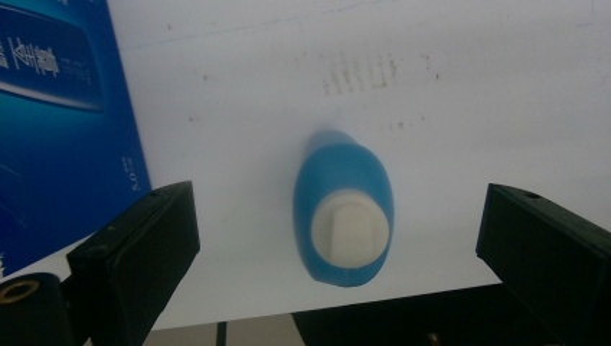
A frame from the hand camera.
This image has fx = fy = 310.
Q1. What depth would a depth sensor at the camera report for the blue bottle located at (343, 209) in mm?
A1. Looks like 125 mm.

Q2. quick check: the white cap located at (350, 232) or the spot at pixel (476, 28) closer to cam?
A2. The white cap located at (350, 232) is nearer the lens.

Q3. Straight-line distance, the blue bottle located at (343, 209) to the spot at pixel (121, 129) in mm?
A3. Straight line: 237 mm.

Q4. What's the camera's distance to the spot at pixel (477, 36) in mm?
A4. I'd say 303 mm.

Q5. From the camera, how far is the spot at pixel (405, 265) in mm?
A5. 346 mm from the camera.

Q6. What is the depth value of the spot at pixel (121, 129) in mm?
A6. About 274 mm from the camera.

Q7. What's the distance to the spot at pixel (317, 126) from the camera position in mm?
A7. Close to 305 mm.

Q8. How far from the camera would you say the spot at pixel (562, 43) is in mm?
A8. Estimated at 308 mm.

